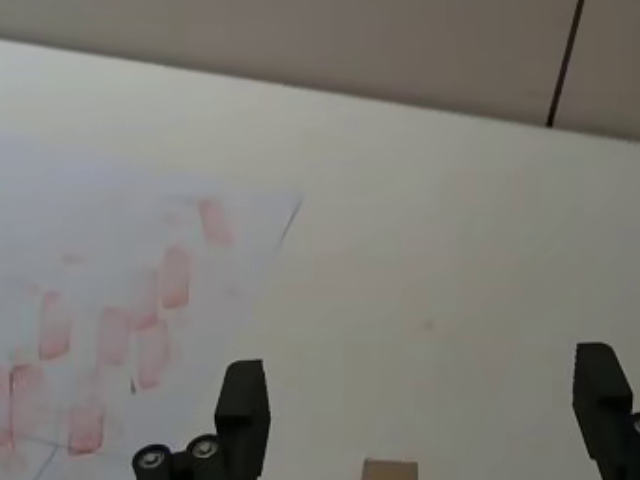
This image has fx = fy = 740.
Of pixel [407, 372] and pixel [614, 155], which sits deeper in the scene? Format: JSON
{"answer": "pixel [614, 155]"}
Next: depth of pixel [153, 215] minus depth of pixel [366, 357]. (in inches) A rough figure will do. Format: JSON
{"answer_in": 2}
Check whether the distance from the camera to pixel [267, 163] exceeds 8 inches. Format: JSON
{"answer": true}
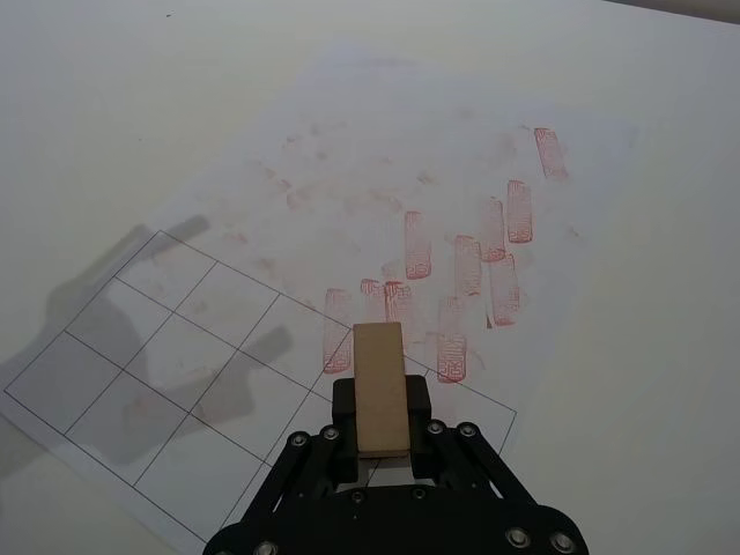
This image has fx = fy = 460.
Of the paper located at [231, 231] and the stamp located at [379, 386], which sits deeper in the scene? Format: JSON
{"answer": "paper"}
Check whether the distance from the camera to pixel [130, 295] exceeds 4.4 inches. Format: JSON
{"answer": true}
